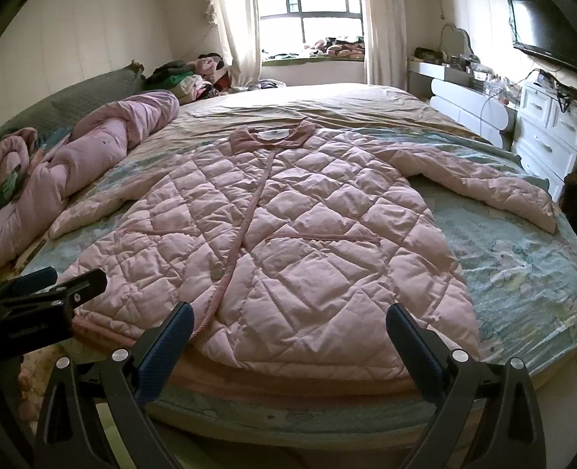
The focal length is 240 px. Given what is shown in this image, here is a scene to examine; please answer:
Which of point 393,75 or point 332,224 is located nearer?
point 332,224

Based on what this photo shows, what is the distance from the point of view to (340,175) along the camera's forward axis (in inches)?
16.03

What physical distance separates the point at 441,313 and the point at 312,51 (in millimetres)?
3121

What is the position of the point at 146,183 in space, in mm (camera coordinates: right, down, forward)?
(-345, -125, 493)

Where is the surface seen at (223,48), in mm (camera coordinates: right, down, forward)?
(-738, -2114, 2007)

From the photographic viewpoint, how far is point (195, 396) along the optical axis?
17.6 cm

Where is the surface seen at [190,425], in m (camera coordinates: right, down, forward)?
(-0.096, 0.183, 0.157)

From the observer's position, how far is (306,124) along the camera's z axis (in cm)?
60.5

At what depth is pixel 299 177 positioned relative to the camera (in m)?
0.424

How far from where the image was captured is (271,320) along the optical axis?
0.667 feet

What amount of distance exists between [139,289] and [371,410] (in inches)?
11.00

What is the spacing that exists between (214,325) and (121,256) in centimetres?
19.5

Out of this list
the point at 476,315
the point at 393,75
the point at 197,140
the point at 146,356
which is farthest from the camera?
the point at 393,75

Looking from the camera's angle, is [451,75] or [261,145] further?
[451,75]

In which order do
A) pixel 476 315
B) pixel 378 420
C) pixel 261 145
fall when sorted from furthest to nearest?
pixel 261 145
pixel 476 315
pixel 378 420

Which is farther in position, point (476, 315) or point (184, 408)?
point (476, 315)

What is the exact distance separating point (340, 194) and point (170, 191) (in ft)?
1.108

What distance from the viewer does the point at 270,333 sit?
0.639 ft

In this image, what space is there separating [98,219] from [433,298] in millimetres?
712

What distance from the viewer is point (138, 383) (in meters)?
0.055

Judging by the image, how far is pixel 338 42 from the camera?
82.76 inches

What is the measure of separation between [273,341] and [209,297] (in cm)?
9.0

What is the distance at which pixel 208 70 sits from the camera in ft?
5.953
